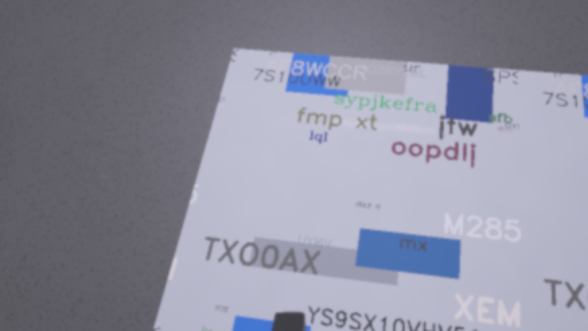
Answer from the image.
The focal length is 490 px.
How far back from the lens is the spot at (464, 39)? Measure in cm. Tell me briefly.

Roughly 24.2 cm from the viewpoint.

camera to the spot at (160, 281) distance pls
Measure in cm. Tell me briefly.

Roughly 20.6 cm from the viewpoint.

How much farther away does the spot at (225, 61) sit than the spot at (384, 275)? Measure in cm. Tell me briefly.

The gap is 6.0 cm.

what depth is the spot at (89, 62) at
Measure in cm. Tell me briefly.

That's 26.5 cm.

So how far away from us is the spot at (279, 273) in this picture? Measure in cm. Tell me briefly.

It's about 20.0 cm away.

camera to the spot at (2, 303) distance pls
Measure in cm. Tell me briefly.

Somewhere near 21.1 cm.

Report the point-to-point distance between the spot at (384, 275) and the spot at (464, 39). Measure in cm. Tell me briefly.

About 12.8 cm apart.

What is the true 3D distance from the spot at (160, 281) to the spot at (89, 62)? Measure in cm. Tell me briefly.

Best guess: 12.9 cm.

